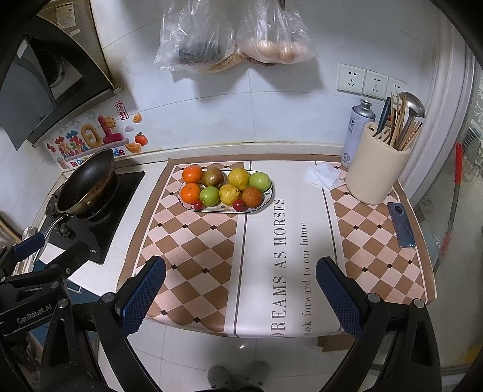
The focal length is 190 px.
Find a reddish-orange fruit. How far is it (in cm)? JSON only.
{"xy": [251, 197], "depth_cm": 47.1}
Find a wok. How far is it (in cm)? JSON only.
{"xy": [87, 181], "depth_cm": 59.7}
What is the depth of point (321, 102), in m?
0.479
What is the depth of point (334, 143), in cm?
59.6
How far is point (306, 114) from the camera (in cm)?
52.6
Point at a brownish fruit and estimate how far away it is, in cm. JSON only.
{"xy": [213, 177], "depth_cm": 52.5}
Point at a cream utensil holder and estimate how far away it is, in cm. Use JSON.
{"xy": [376, 169], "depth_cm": 38.5}
